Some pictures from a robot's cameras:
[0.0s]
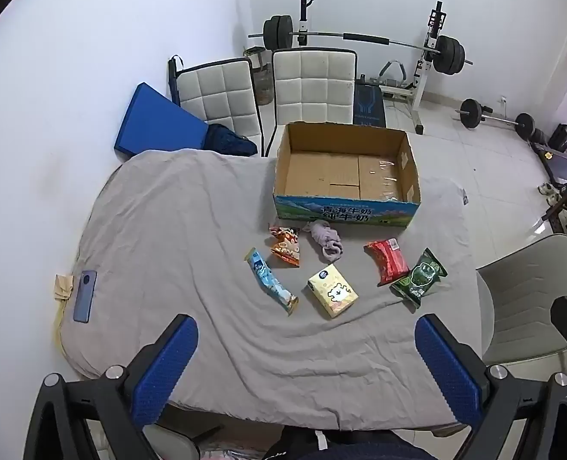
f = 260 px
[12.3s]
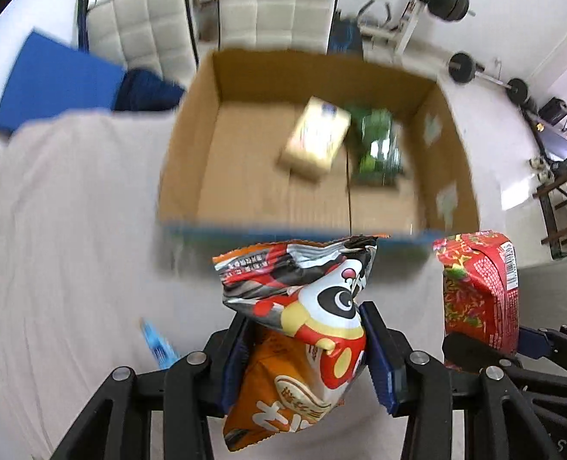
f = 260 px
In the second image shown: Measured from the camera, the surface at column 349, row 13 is 140.8 cm away.
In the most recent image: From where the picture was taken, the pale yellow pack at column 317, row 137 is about 32.5 cm away.
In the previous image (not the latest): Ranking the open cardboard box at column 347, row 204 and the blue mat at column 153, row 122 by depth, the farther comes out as the blue mat.
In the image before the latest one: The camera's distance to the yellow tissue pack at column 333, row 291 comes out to 52.5 cm.
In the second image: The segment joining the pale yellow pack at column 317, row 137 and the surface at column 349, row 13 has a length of 188.3 cm.
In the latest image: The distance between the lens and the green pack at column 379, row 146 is 32.3 cm.
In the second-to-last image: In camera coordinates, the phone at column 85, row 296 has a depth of 57.0 cm.
